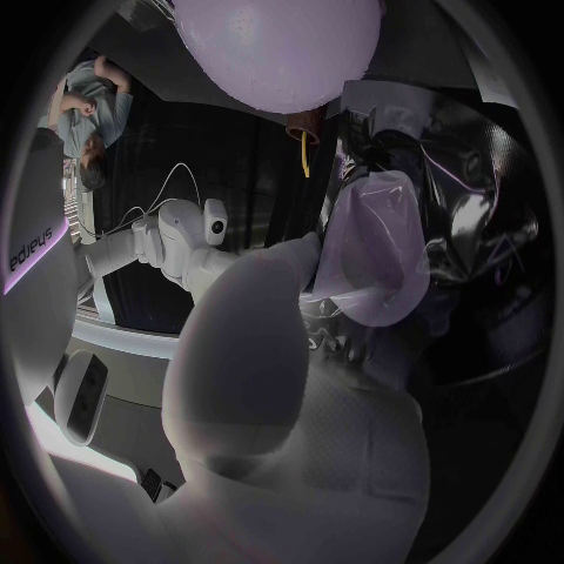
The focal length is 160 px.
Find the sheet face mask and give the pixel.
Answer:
[376,247]

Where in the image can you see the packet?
(476, 225)

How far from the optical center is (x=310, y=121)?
0.27 meters
